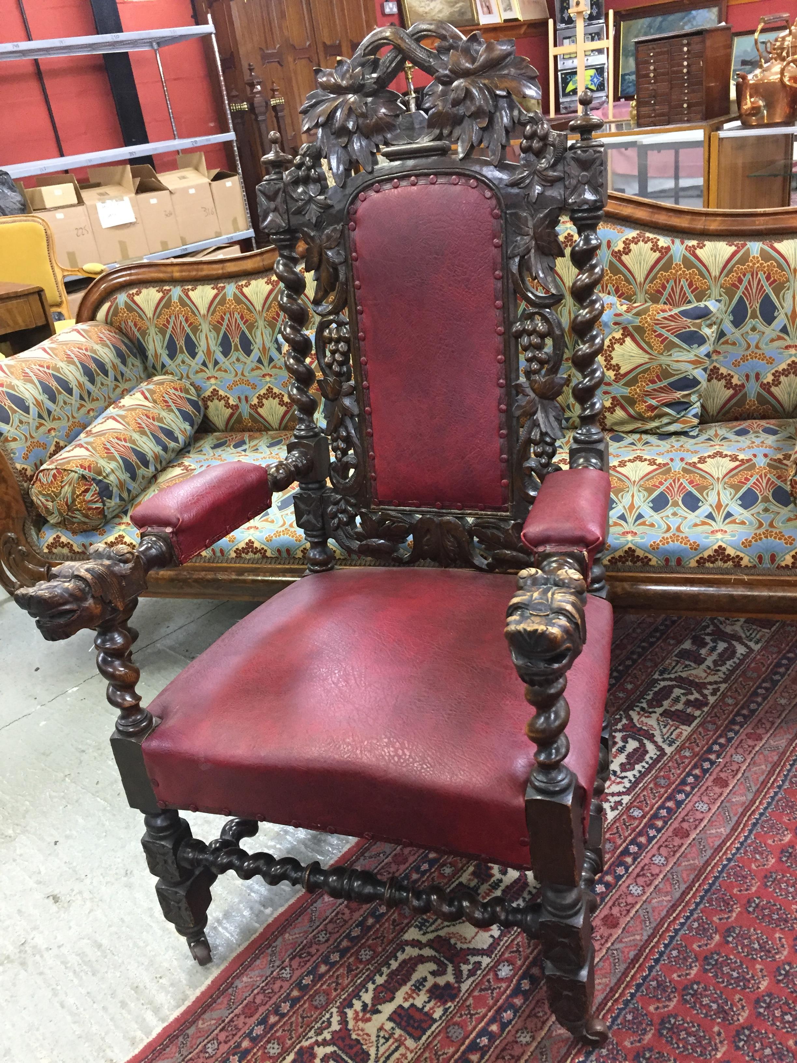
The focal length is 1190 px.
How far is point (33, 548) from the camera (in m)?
2.427
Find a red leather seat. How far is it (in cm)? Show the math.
Pixel: (372, 715)
Edges: (146, 740), (605, 701)
Apparent size = √((605 − 146)² + (740 − 701)²) = 461 px
Real size ≈ 56.1 cm
Depth = focal length × real size / apparent size = 1190 × 56.1 / 461 = 144.8 cm
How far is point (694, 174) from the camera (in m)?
3.280
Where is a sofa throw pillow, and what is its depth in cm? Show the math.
Pixel: (118, 455)
Edges: (46, 517), (194, 389)
Apparent size = √((194 − 46)² + (517 − 389)²) = 196 px
Real size ≈ 38.7 cm
Depth = focal length × real size / apparent size = 1190 × 38.7 / 196 = 235.0 cm
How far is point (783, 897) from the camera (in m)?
1.661
